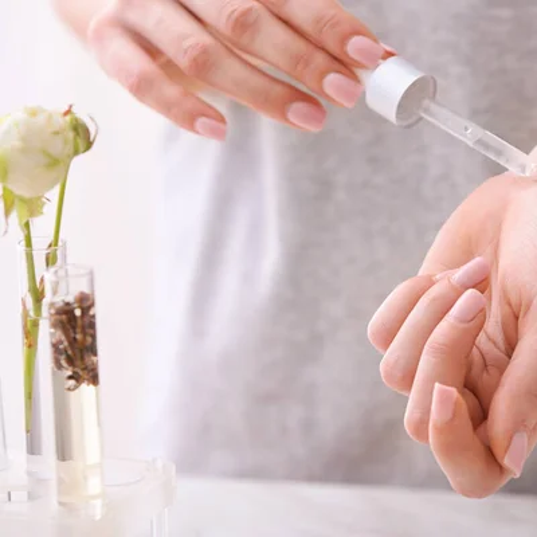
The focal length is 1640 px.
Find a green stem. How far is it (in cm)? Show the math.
Pixel: (31, 324)
Opposite edges: (28, 222), (28, 431)
Size in pixels = 431 - 222 = 209 px
Physical size ≈ 7.4 cm
Distance = focal length * physical size / size in pixels = 1640 * 7.4 / 209 = 58.1 cm
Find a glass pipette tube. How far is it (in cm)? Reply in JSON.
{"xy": [481, 140], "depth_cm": 61.3}
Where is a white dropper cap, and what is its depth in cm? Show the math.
Pixel: (398, 90)
Opposite edges: (356, 71), (431, 100)
Size in pixels = sqrt((431 - 356)^2 + (100 - 71)^2) = 80 px
Physical size ≈ 2.9 cm
Distance = focal length * physical size / size in pixels = 1640 * 2.9 / 80 = 59.5 cm
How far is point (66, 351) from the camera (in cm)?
56.3
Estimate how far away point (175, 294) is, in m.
0.77
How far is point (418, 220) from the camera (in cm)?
72.5
